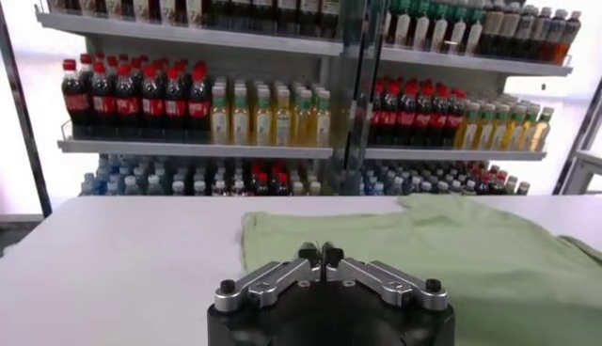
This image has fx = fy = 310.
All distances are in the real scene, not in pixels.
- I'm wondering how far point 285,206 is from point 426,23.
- 92.4 centimetres
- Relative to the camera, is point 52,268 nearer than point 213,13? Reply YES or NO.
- YES
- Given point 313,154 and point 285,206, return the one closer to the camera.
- point 285,206
